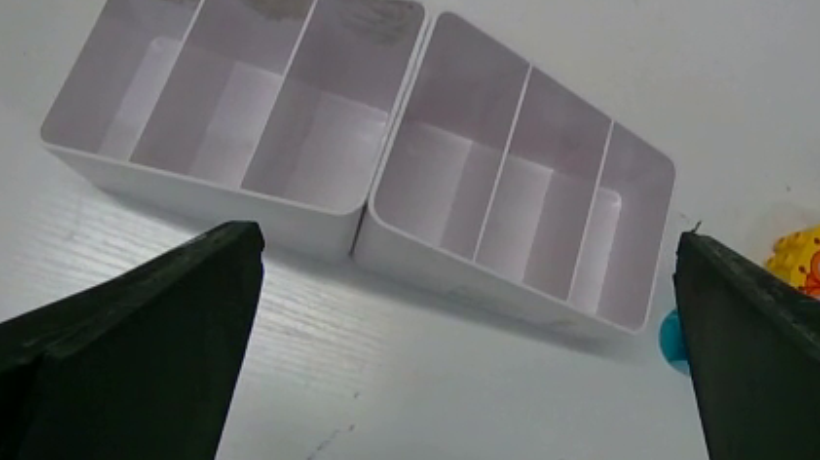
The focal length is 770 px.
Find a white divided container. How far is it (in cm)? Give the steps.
Location: (519, 203)
Edges: (393, 135), (662, 232)
Apparent size = sqrt((662 - 393)^2 + (232 - 135)^2) = 286 px
True size: about 15.6 cm
Depth = focal length * true size / apparent size = 770 * 15.6 / 286 = 42.0 cm
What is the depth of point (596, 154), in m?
0.37
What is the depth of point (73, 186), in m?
0.39
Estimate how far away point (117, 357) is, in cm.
9.5
